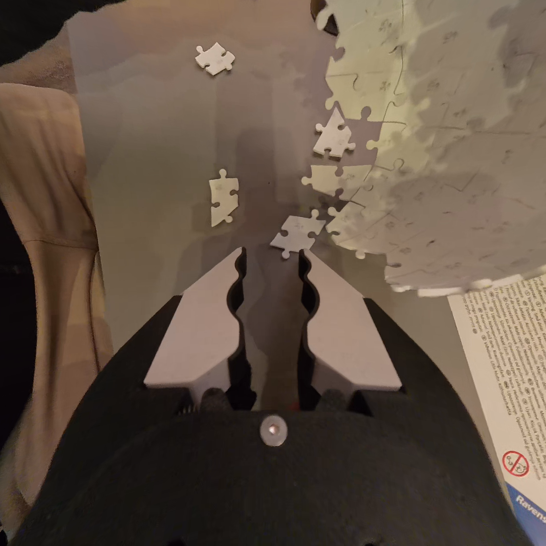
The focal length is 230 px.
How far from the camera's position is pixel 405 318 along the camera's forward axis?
0.479 feet

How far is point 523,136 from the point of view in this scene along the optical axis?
9.0 cm

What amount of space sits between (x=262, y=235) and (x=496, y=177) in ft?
0.42

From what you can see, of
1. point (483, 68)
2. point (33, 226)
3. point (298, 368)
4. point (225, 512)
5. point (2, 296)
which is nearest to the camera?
point (225, 512)

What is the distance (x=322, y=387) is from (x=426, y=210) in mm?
111

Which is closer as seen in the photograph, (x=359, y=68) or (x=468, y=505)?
(x=468, y=505)

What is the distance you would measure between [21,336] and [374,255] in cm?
27.5

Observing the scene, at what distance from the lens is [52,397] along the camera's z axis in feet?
0.60

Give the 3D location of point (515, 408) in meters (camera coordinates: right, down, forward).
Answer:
(0.135, 0.076, 0.128)

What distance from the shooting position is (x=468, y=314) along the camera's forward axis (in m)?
0.14

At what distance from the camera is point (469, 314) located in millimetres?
141

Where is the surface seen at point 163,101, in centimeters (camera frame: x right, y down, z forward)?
(-10.1, -15.9, 21.2)

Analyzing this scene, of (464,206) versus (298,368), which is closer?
(464,206)

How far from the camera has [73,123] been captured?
25.3 cm

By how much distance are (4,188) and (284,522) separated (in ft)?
1.05

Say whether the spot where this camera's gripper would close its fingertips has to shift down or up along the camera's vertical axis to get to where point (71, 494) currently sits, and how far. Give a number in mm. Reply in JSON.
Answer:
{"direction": "down", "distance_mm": 57}

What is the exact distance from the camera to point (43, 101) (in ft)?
0.81

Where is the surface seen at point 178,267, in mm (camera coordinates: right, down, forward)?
(-72, -4, 174)

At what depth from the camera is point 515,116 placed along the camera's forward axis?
9.3cm

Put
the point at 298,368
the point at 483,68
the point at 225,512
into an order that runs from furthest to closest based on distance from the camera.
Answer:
the point at 298,368 → the point at 483,68 → the point at 225,512

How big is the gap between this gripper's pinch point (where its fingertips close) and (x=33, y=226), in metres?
0.23

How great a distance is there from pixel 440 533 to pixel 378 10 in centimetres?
16.7

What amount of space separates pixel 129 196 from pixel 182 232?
62mm

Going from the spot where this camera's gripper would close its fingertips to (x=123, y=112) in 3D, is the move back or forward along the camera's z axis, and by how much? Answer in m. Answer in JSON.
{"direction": "forward", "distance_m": 0.062}

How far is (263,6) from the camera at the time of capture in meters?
0.22

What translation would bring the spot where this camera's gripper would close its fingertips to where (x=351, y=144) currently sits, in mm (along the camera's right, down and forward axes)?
(59, -83, 21)

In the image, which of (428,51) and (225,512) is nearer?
(225,512)
